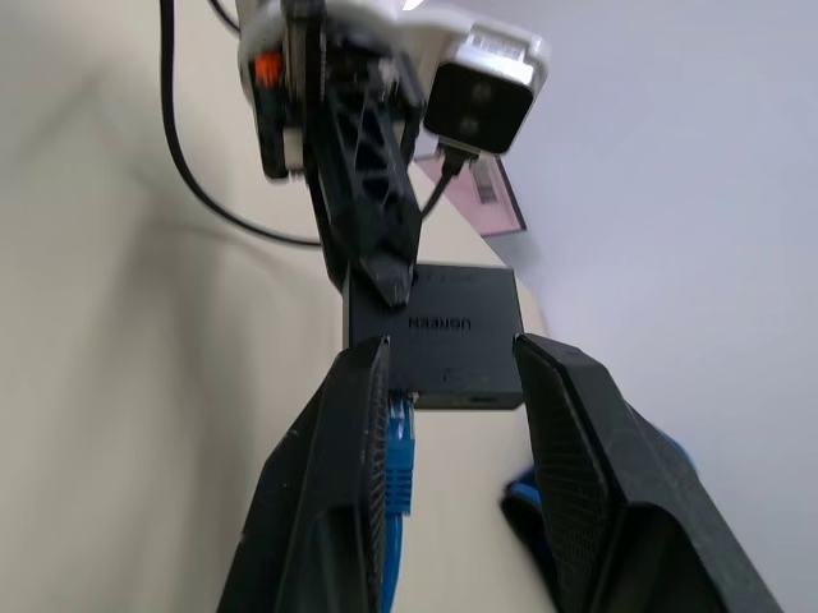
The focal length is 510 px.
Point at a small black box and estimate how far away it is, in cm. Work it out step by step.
Pixel: (455, 331)
Endpoints: (433, 264), (433, 408)
Span in the image = 408 − 264 = 144 px
True span ≈ 4.1 cm
Depth = focal length × true span / span in the image = 510 × 4.1 / 144 = 14.5 cm
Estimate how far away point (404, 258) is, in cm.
14.6
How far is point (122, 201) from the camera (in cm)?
24.5
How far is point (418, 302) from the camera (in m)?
0.141
